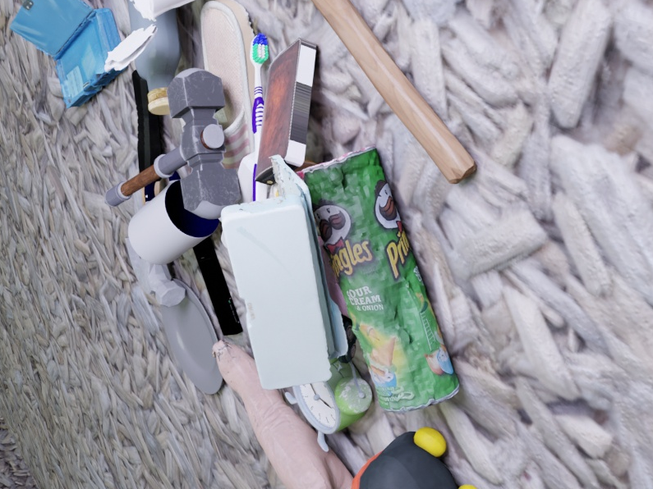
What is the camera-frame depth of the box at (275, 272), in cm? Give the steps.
Edges: (271, 156), (329, 379)
Physical size parallel to the image plane ≈ 20.0 cm
Size in the image = √((329 - 271)² + (379 - 156)²) = 230 px
Focal length ≈ 750 px
Distance = focal length · physical size / size in the image = 750 · 20.0 / 230 = 65.2 cm
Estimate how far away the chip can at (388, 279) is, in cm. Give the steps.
Edges: (336, 159), (425, 407)
Physical size parallel to the image plane ≈ 22.6 cm
Size in the image = √((425 - 336)² + (407 - 159)²) = 263 px
Distance = focal length · physical size / size in the image = 750 · 22.6 / 263 = 64.4 cm
